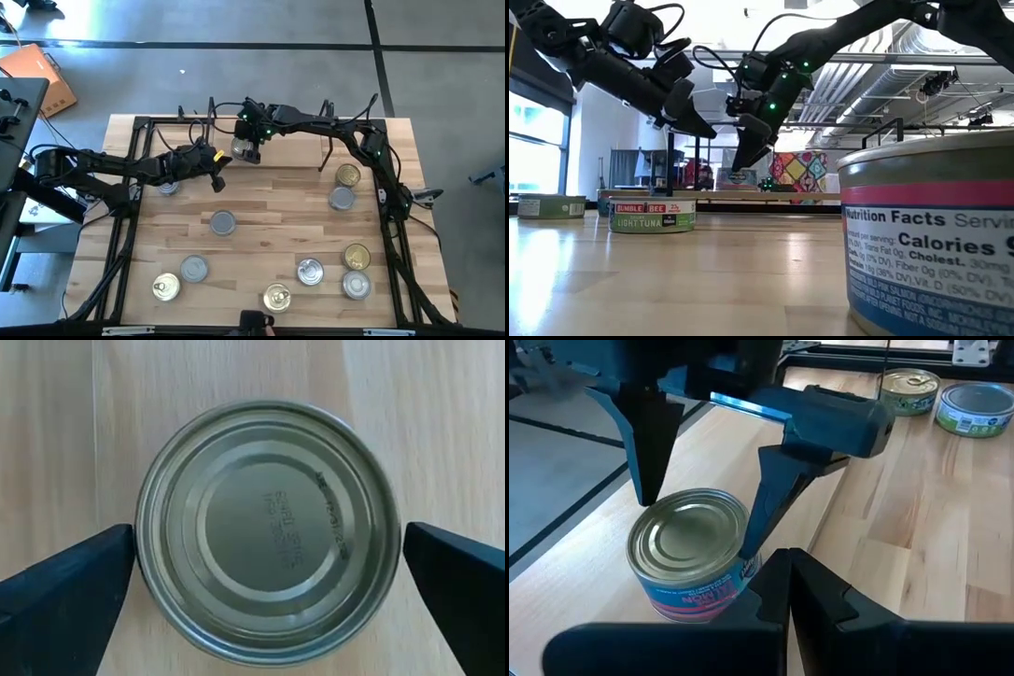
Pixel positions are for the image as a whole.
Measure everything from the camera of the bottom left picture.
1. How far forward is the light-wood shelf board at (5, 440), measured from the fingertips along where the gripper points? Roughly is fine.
The light-wood shelf board at (5, 440): 0.09 meters.
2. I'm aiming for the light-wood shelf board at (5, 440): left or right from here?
It's left for the light-wood shelf board at (5, 440).
